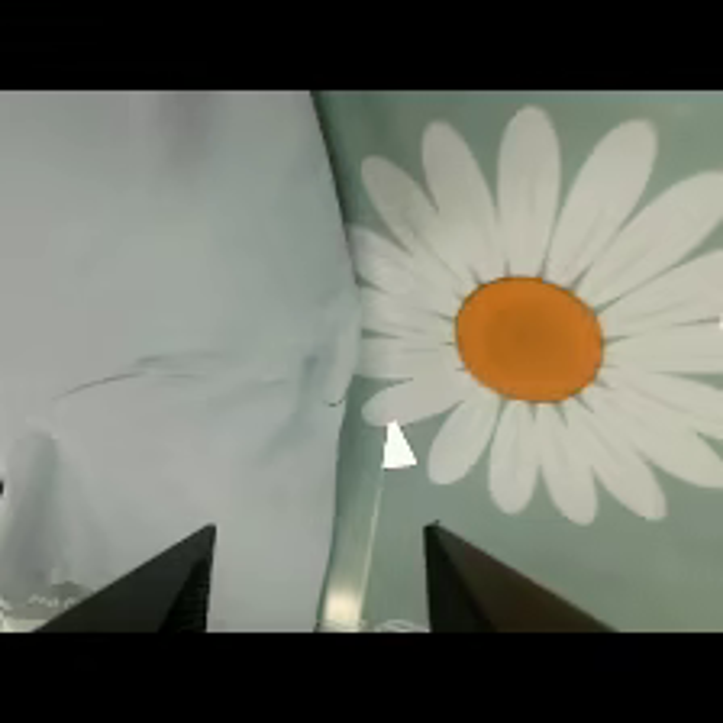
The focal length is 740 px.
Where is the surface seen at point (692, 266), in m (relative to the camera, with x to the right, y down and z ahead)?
(0.090, -0.032, 0.177)

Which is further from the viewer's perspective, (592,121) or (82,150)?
(82,150)

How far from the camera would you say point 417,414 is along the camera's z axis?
0.237 metres

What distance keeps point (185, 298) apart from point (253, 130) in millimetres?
68

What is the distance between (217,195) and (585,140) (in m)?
0.105

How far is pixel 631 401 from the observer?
0.664 ft

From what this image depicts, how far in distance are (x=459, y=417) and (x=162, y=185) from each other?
117 millimetres

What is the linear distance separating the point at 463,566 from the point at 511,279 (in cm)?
7.9

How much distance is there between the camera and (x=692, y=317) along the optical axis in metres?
0.183

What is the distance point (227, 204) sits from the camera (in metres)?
0.223

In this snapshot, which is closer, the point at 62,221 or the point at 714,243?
the point at 714,243

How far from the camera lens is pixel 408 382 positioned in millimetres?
231

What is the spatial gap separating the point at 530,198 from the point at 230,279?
98 mm

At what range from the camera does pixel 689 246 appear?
0.175 m

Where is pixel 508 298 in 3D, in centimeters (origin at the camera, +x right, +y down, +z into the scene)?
(5.3, -2.8, 20.0)

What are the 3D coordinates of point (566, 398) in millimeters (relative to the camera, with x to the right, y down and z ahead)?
(72, -1, 210)

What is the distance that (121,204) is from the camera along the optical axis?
0.787 ft

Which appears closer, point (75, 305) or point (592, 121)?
point (592, 121)

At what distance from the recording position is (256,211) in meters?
0.220

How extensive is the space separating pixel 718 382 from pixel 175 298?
0.546 ft

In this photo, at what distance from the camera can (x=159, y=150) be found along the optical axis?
221 millimetres
